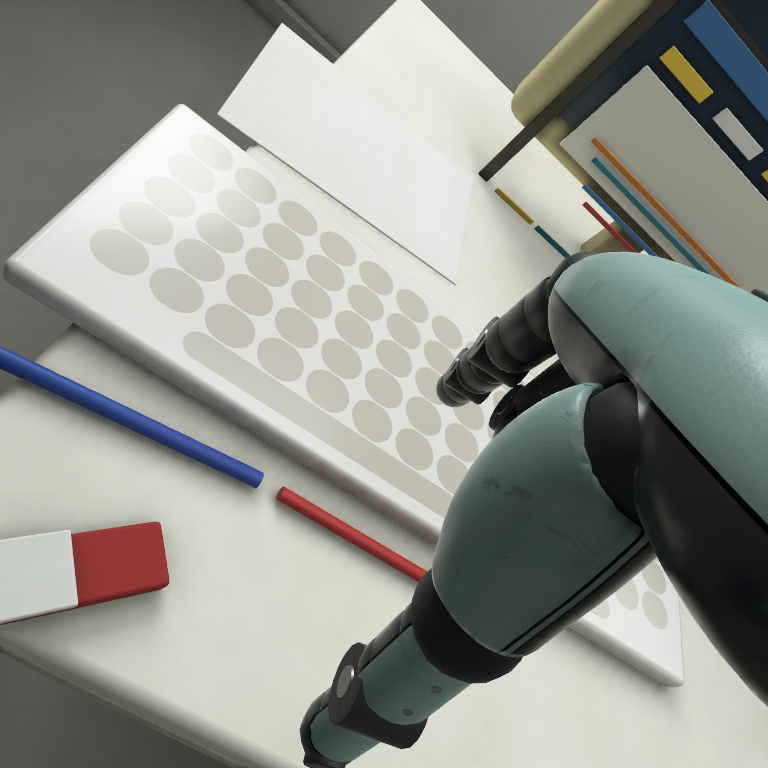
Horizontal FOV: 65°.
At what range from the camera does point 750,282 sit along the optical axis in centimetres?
103.1

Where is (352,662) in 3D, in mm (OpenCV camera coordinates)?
(-7, 61, 131)

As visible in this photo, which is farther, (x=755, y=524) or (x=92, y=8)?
(x=92, y=8)

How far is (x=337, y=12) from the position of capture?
213.8 cm

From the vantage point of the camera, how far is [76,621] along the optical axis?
1.384ft

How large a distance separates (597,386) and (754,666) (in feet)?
0.144

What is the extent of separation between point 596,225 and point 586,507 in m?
1.284

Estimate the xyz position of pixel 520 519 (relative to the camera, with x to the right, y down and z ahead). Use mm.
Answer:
(20, 20, 90)

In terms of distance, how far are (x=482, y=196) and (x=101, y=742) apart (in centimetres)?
111.8

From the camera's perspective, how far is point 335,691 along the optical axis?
0.132 meters

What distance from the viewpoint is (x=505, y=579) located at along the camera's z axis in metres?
0.093

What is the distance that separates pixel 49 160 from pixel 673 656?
62.43 inches

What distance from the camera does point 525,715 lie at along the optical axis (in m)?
0.612

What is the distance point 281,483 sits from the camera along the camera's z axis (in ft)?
1.846

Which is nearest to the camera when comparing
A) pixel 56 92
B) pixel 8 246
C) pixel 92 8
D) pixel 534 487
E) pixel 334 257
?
pixel 534 487

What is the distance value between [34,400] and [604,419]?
48.7 cm

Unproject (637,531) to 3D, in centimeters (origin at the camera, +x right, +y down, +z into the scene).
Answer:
(3.5, 2.1, 8.4)

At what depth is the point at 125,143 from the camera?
1571mm

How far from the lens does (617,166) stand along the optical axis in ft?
3.143

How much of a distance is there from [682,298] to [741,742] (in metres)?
0.961

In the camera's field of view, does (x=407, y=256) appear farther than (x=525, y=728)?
Yes

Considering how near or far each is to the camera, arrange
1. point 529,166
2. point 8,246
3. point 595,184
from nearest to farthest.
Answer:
1. point 595,184
2. point 529,166
3. point 8,246

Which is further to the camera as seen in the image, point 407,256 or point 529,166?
point 529,166
